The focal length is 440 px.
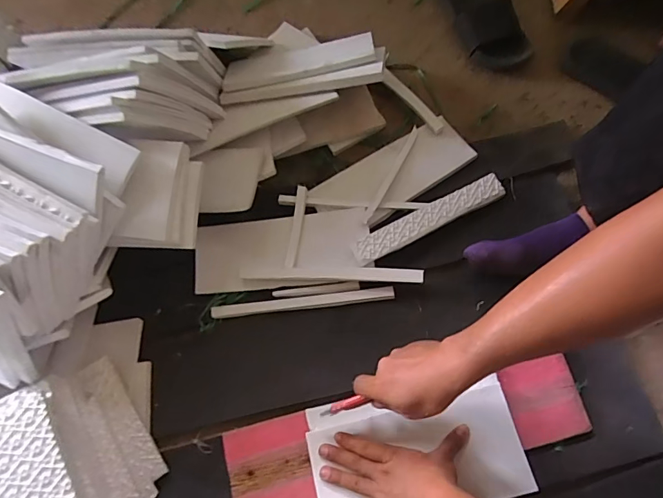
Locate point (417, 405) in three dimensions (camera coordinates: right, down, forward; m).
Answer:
(0.095, 0.171, 0.476)

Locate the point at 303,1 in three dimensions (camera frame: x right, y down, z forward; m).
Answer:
(-0.053, -0.493, 0.885)

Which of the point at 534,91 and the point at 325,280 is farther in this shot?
the point at 534,91

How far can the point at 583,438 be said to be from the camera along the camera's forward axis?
0.58 metres

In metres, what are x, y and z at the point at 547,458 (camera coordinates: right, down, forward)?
(0.293, 0.282, 0.575)

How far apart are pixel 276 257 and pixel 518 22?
2.061 ft

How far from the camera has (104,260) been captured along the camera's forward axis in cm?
65.0

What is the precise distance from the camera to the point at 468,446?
563 millimetres

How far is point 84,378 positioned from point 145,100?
38.6 cm

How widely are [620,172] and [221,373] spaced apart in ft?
2.05

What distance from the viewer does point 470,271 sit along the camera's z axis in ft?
2.12

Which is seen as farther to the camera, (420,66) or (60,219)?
(420,66)

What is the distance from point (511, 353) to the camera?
41.5 cm

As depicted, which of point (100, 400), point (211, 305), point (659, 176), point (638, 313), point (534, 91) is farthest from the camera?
point (534, 91)

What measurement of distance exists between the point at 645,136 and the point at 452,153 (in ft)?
0.93

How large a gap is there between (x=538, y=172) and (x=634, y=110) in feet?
0.61

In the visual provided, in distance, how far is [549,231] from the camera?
607 mm

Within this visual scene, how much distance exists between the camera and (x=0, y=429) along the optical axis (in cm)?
50.6

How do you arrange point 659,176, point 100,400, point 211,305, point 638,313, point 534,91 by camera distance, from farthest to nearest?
point 534,91 > point 211,305 > point 100,400 > point 659,176 > point 638,313

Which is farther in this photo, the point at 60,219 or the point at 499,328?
the point at 60,219

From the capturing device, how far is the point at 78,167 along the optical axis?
560 mm

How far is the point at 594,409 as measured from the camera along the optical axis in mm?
593

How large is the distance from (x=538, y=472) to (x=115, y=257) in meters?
0.66
